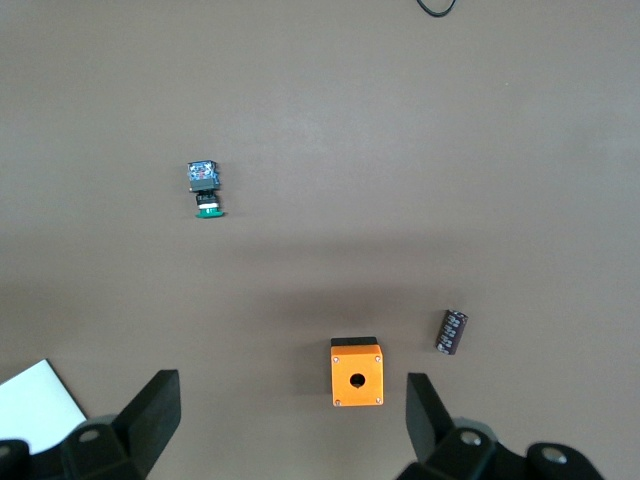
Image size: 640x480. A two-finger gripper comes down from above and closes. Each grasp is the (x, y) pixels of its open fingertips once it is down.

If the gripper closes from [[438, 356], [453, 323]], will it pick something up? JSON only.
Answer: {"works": false, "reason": "finger_hits_object"}

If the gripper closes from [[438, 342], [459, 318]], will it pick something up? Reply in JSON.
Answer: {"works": false, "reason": "too_narrow"}

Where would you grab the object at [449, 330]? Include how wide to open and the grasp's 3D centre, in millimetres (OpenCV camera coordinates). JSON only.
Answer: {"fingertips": [[433, 327], [463, 334]], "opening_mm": 49, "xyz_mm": [194, 137, 593]}

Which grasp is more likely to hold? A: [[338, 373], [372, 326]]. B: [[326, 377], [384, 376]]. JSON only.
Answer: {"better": "B", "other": "finger_hits_object"}

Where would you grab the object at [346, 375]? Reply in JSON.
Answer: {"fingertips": [[325, 370], [385, 368]]}

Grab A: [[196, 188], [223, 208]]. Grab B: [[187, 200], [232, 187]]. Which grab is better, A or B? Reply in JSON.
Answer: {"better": "B", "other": "too_narrow"}

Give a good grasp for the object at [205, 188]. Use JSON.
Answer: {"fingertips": [[186, 197], [233, 187]]}

